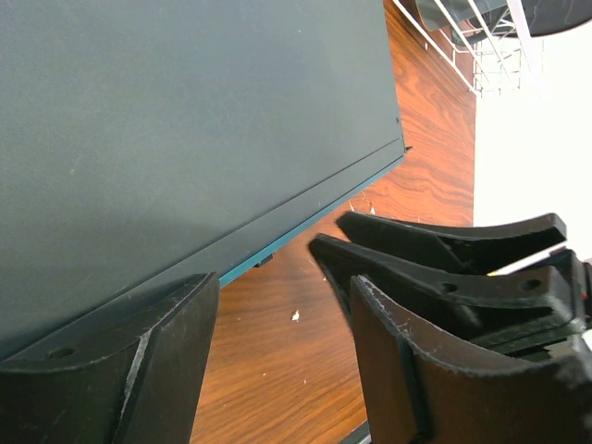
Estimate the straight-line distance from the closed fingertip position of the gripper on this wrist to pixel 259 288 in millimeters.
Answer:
90

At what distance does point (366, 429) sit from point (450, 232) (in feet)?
0.808

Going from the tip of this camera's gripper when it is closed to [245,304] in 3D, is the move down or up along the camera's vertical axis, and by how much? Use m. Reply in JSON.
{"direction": "down", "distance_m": 0.025}

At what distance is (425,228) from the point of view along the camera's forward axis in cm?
21.2

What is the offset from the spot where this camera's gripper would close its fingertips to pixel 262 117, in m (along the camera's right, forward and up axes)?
(-0.011, 0.024, 0.075)

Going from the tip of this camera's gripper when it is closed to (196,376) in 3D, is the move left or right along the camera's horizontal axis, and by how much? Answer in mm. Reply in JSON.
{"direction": "left", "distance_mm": 28}

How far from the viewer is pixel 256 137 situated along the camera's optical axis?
16.9 centimetres

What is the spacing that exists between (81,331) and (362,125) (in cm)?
20.1

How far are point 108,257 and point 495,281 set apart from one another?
0.486ft

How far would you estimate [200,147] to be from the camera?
145 millimetres

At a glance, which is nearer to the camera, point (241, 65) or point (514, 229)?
point (241, 65)

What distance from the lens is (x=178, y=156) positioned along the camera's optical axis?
5.41 inches

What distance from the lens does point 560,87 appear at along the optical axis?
2.058ft

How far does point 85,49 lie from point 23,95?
0.025 m

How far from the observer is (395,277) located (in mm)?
174

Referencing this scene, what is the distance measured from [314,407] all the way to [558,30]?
23.38 inches

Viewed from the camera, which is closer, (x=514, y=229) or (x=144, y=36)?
(x=144, y=36)

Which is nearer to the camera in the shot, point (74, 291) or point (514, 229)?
point (74, 291)

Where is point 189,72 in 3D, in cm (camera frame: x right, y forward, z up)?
(-4.4, 14.0, 6.0)

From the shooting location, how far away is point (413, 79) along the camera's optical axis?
0.421m

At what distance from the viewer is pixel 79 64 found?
0.110m

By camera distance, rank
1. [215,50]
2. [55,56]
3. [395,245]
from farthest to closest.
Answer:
[395,245]
[215,50]
[55,56]

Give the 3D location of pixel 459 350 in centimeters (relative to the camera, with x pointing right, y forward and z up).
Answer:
(3.4, 7.7, -2.7)

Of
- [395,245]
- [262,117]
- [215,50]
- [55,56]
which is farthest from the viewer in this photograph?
[395,245]

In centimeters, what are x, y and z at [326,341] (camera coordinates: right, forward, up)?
(2.0, 29.5, -9.6)

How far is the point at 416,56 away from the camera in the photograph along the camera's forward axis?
43.0cm

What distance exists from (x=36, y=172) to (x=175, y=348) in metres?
0.064
